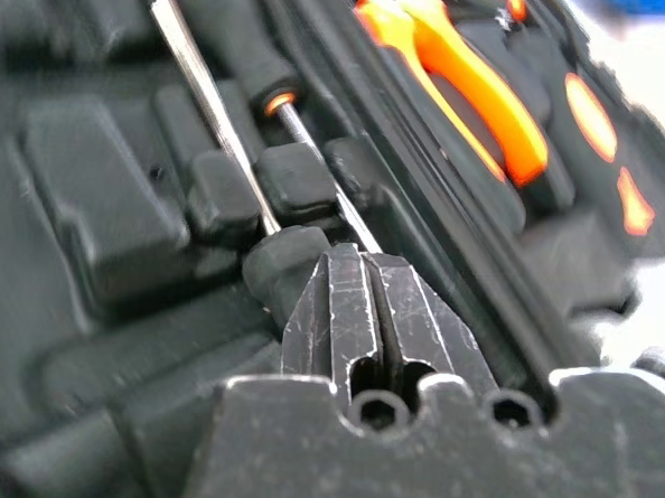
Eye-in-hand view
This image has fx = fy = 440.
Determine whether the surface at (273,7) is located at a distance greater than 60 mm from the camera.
yes
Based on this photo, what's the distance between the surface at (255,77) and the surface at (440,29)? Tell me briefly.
That's roughly 75 mm.
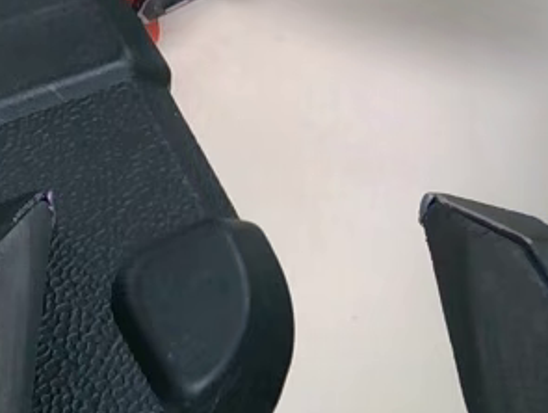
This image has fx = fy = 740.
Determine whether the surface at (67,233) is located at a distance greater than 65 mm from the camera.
yes
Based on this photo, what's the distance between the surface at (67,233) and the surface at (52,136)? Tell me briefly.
That's roughly 17 mm.
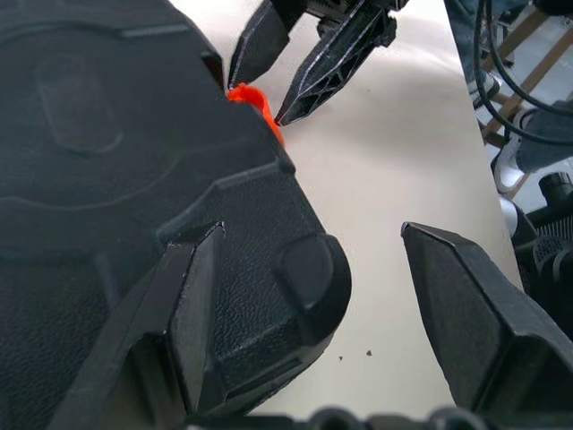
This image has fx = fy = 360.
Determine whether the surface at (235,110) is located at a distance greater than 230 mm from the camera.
no
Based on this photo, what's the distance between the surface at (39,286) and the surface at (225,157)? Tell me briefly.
That's roughly 69 mm.
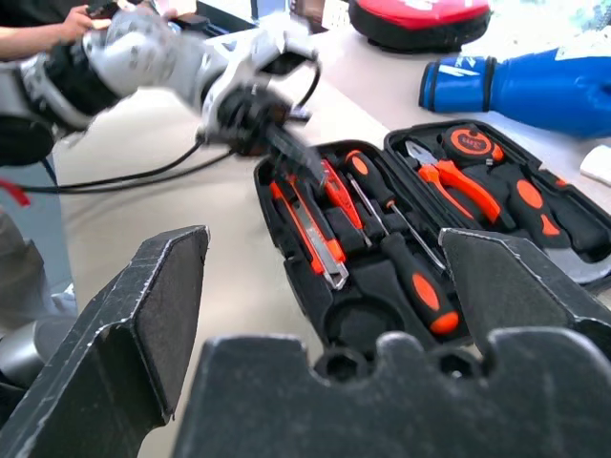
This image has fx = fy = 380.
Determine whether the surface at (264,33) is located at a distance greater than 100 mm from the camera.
yes
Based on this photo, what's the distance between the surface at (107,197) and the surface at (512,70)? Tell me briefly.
That's roughly 486 mm.
